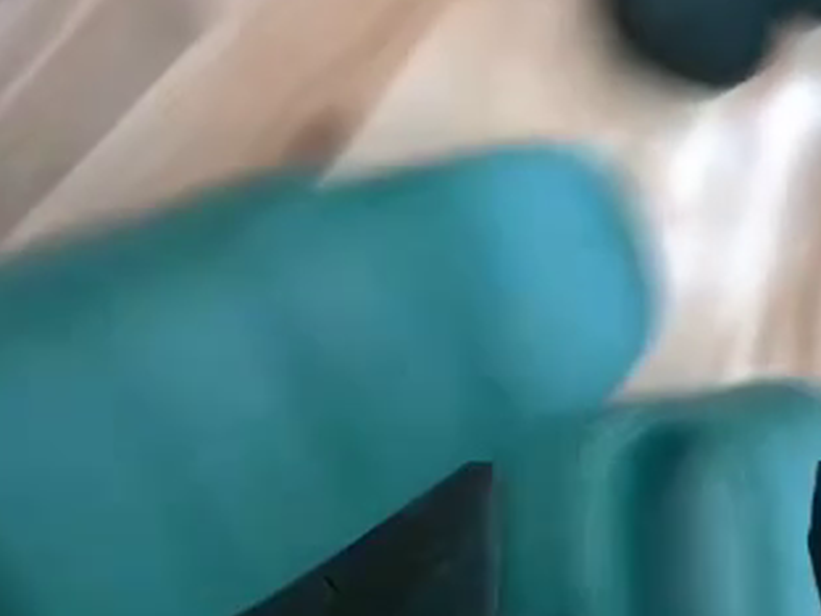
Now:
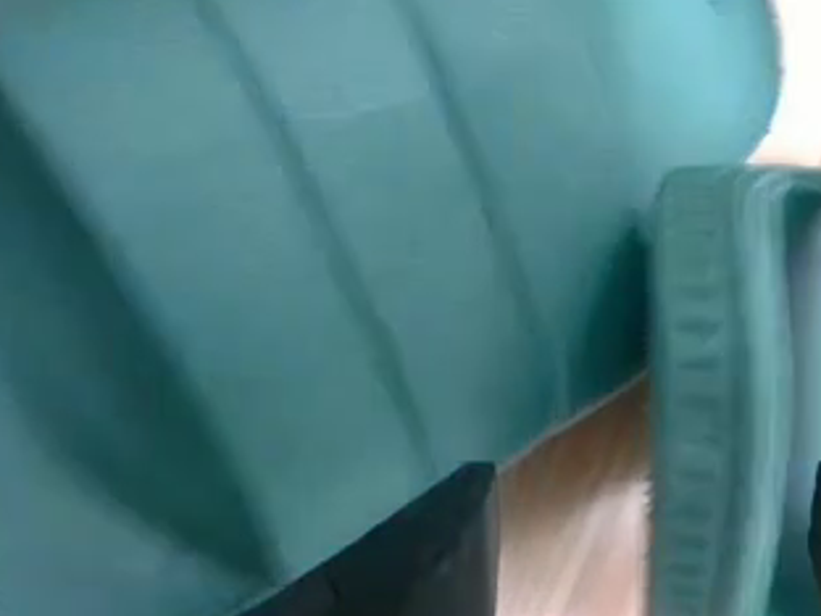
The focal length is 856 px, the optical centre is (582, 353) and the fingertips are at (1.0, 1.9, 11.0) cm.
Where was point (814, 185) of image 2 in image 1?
[674, 418]
